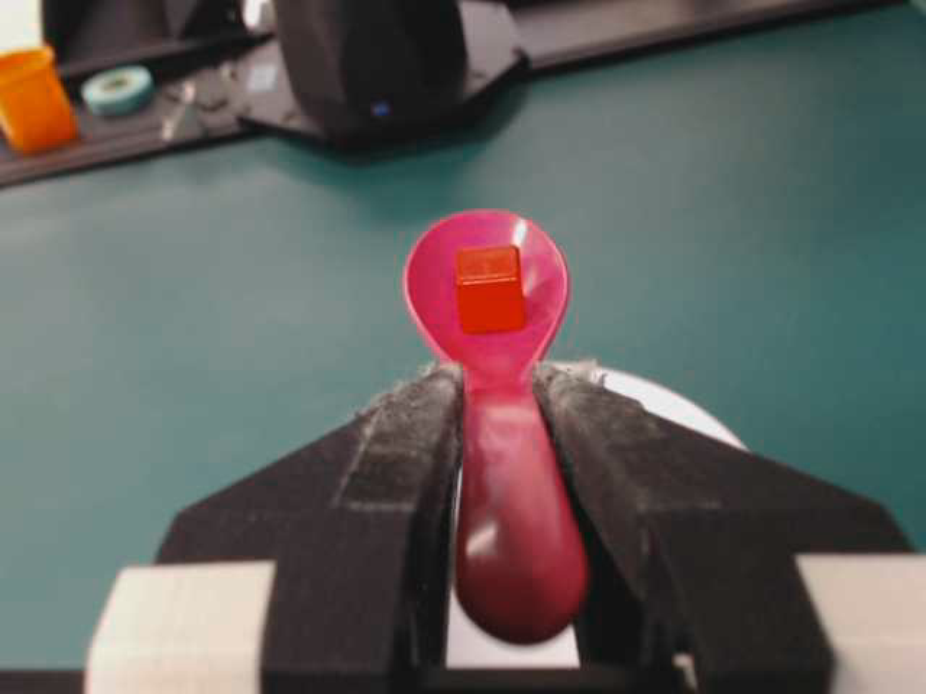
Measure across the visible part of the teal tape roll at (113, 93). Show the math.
Real size ≈ 5.2 cm
Opposite edges: (82, 99), (152, 85)
Size in pixels = √((152 - 82)² + (99 - 85)²) = 71 px
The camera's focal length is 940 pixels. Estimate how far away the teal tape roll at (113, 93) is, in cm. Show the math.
Distance = focal length · real size / size in pixels = 940 · 5.2 / 71 = 68.8 cm
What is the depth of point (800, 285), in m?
0.445
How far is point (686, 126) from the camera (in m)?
0.572
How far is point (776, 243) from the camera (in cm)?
47.3
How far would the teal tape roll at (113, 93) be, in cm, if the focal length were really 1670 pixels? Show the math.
Distance = focal length · real size / size in pixels = 1670 · 5.2 / 71 = 122.3 cm
